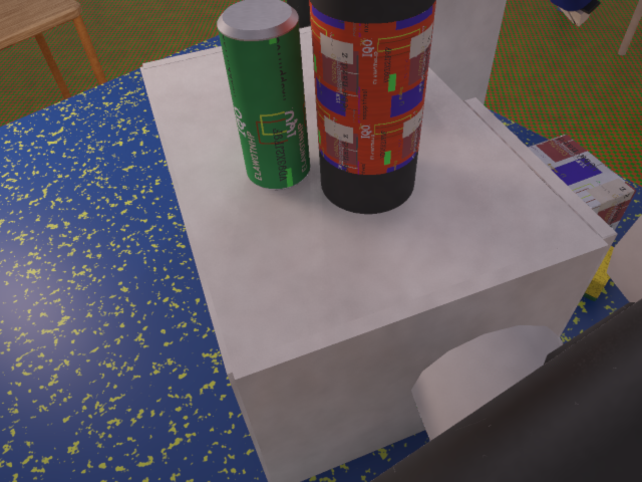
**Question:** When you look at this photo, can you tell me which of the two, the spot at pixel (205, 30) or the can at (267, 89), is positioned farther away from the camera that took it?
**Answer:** the spot at pixel (205, 30)

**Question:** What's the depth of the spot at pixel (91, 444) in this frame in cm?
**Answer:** 51.7 cm

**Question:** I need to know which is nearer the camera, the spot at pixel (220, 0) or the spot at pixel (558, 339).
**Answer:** the spot at pixel (558, 339)

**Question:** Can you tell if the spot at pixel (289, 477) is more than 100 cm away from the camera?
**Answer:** no

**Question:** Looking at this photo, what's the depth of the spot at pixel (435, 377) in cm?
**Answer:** 30.6 cm

